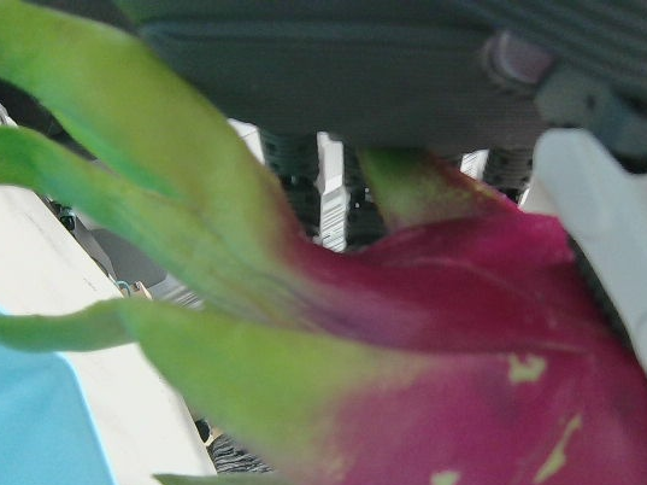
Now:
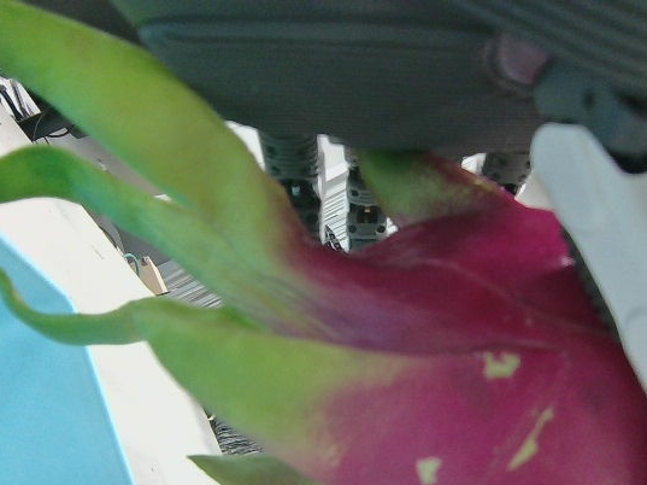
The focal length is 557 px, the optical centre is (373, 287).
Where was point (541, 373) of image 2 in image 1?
moved
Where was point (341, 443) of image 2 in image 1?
moved
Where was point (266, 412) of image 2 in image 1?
moved
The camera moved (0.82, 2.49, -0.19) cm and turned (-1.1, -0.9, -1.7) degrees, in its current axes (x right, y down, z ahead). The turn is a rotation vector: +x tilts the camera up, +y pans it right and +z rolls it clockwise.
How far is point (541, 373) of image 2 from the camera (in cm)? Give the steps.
Match in image 1: it moved, so can't triangulate
Estimated depth ≈ 8.2 cm
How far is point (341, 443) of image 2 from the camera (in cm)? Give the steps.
Match in image 1: it moved, so can't triangulate
Estimated depth ≈ 8.6 cm
